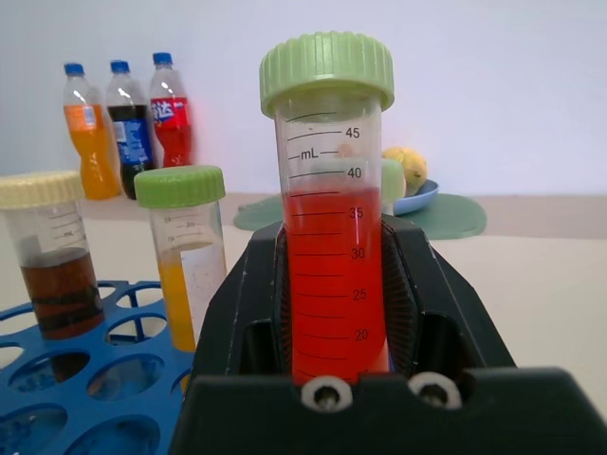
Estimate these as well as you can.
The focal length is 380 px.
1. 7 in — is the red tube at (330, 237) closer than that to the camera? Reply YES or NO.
YES
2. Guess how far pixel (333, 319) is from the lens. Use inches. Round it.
4 in
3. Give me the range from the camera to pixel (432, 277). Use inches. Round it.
3 in
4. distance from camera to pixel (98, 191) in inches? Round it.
28 in
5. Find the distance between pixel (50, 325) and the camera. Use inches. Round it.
7 in
